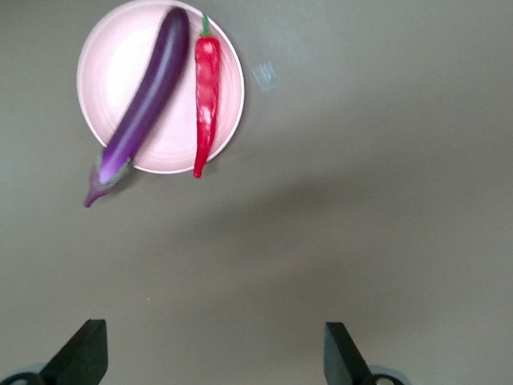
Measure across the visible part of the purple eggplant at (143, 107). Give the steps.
Physical span ≈ 22.3 cm
Endpoints: (101, 195), (187, 17)
Span in pixels = √((187 − 101)² + (195 − 17)²) = 198 px
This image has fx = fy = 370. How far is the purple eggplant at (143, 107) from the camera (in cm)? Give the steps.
Depth = focal length × physical span ÷ span in pixels = 370 × 22.3 ÷ 198 = 41.7 cm
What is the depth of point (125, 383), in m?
0.573
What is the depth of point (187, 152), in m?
0.467
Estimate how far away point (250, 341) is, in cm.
53.6
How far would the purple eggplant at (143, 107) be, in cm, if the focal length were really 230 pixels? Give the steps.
Depth = focal length × physical span ÷ span in pixels = 230 × 22.3 ÷ 198 = 25.9 cm
